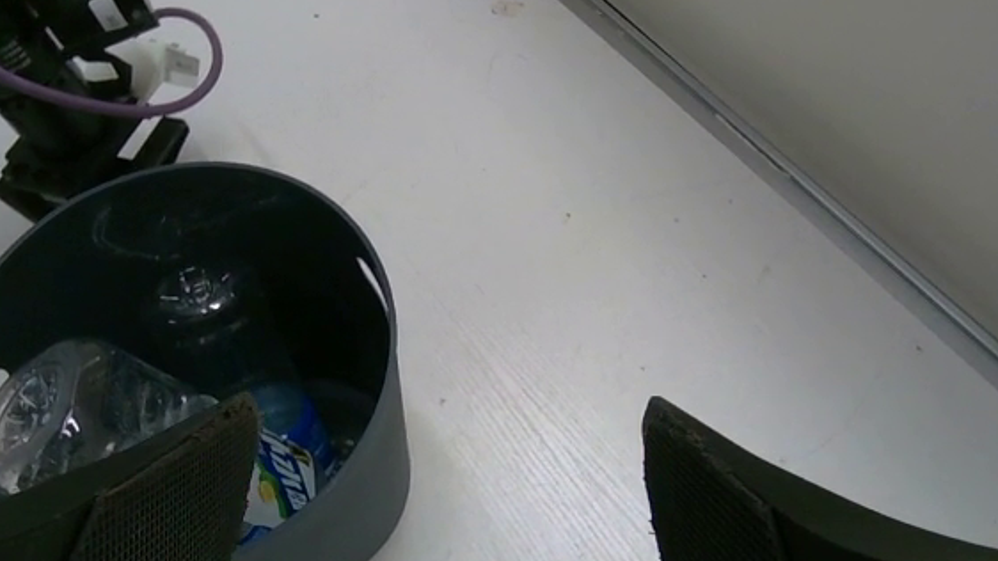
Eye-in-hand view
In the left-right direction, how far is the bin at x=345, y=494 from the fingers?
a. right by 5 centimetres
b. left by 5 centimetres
b. left by 5 centimetres
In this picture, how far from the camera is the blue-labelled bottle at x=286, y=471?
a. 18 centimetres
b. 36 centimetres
b. 36 centimetres
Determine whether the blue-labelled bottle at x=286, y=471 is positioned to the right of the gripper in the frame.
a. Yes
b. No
b. No
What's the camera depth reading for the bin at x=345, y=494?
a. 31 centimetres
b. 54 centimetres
a. 31 centimetres
